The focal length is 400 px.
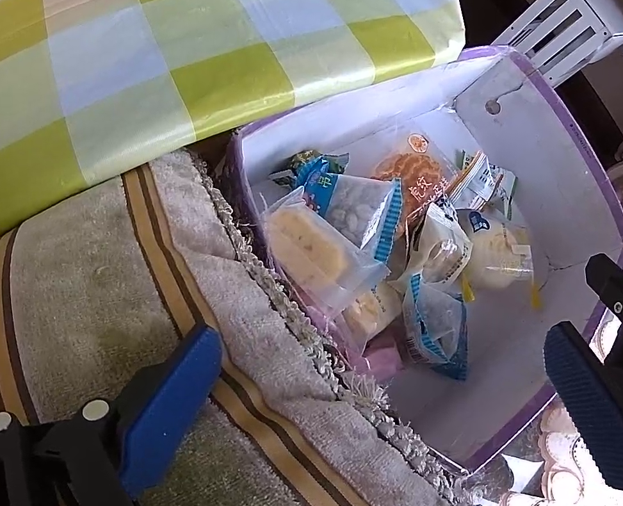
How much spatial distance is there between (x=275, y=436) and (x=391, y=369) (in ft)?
0.660

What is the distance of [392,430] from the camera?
130 millimetres

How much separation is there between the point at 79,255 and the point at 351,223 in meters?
0.184

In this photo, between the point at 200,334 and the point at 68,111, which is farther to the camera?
the point at 68,111

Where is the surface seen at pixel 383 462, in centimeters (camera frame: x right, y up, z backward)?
(2.0, -6.7, -11.2)

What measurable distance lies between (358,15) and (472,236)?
215 mm

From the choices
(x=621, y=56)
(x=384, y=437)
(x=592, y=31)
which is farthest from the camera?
(x=621, y=56)

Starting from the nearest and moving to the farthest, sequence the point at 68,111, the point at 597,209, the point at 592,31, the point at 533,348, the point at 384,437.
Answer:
1. the point at 384,437
2. the point at 68,111
3. the point at 533,348
4. the point at 597,209
5. the point at 592,31

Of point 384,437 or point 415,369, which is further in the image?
point 415,369

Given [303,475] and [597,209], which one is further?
[597,209]

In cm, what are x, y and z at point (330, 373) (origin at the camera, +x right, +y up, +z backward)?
(0.6, -4.5, -14.1)

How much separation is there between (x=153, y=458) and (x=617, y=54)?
1842mm

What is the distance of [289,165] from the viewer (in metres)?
0.309

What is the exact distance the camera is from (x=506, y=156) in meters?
0.389

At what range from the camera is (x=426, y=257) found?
0.301 meters

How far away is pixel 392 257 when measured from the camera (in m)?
0.308

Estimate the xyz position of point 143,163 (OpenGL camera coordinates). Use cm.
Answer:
(-7.9, 3.9, -16.8)

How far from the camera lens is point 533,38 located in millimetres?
896

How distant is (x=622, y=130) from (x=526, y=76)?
1.523 meters

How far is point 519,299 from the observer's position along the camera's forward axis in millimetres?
345

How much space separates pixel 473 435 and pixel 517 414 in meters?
0.032

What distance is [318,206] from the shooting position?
0.853 ft

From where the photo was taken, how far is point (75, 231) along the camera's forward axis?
0.425 feet
